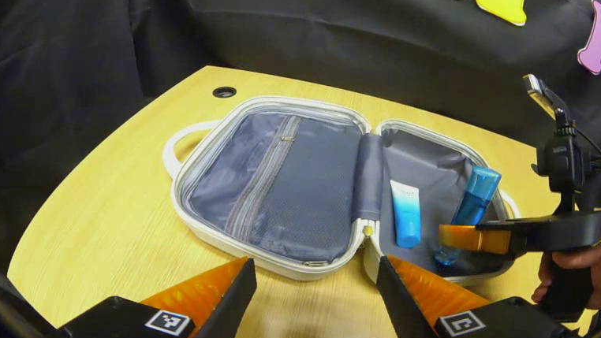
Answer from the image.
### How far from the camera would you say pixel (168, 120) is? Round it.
About 40 cm

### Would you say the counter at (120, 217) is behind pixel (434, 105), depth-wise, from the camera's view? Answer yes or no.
No

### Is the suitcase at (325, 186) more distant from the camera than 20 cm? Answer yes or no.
Yes

